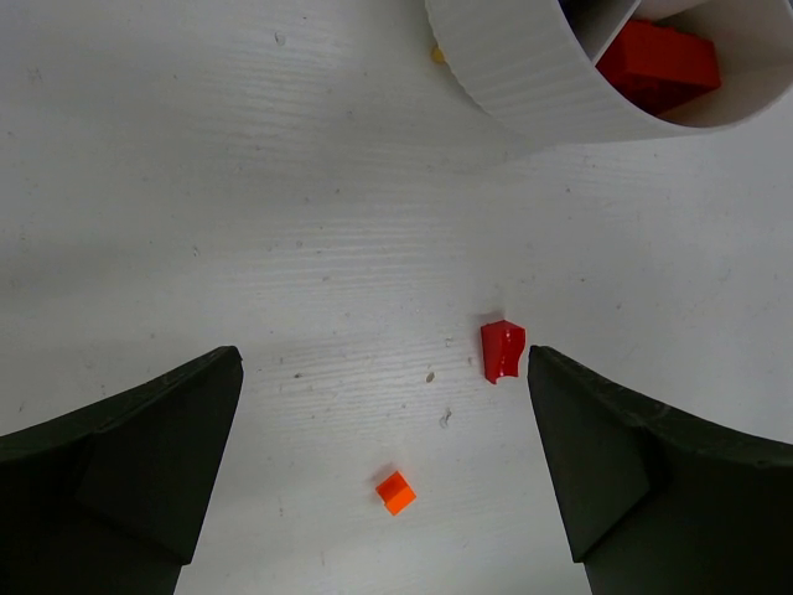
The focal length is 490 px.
1. If the gripper moves to the left, does it get farther from the red lego seen at <502, 351>?
1: No
2: Yes
2
2. With respect to the image's vertical axis, is the orange lego seen at <394, 492> displaced down or up from the red lego seen at <502, 351>?
1: down
2: up
1
3. After a forward step of 1 inch, would the gripper's fingertips sit beyond the red lego seen at <502, 351>?
1: No
2: Yes
1
